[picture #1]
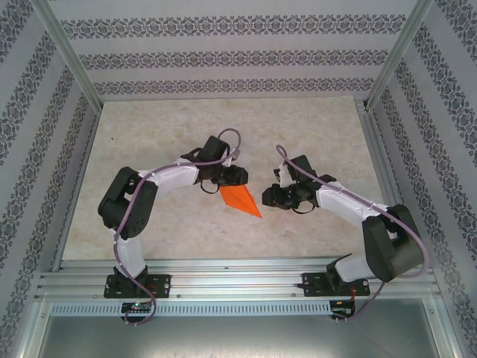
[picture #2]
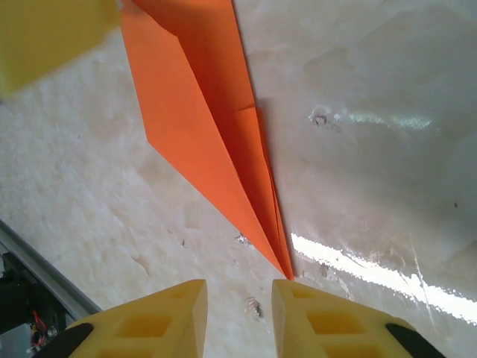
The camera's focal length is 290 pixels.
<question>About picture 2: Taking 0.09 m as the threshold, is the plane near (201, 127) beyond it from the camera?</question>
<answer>Yes.</answer>
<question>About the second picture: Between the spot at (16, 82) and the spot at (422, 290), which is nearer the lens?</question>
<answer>spot at (16, 82)</answer>
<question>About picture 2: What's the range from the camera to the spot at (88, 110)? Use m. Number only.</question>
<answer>0.248</answer>
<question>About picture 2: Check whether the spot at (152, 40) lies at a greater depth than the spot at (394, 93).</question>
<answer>Yes.</answer>
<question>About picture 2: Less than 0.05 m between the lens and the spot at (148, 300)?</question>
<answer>No.</answer>
